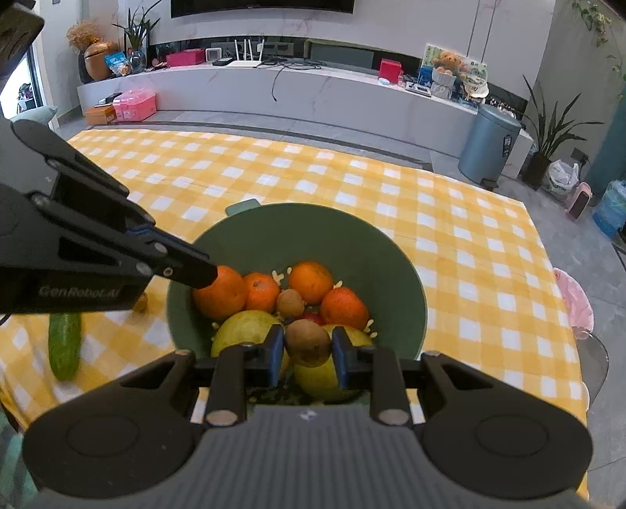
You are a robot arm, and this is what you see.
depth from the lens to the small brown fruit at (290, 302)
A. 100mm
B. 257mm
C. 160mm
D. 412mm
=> B
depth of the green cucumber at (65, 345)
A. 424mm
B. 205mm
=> B
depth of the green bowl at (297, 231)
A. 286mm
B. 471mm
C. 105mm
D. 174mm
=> A
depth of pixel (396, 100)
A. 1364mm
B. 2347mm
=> A
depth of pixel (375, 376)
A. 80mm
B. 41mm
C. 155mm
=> A
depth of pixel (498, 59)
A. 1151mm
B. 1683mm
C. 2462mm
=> A
